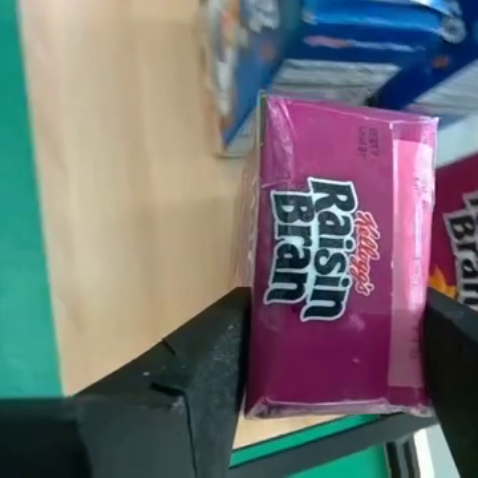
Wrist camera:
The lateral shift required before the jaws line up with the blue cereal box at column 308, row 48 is 0.9 cm to the left.
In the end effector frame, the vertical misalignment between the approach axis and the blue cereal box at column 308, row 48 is 6.2 cm up.
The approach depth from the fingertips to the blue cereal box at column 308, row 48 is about 2.6 cm.
